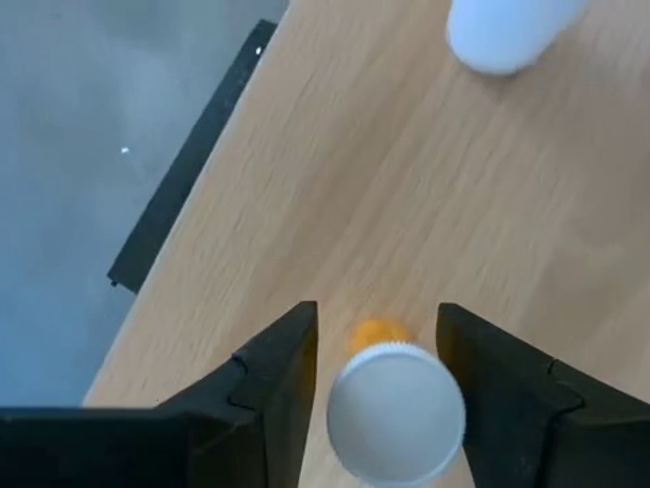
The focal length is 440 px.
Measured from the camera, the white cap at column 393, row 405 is 8 cm away.
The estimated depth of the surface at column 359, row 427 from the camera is 8 cm.
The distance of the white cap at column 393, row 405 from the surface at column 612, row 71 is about 13 cm.
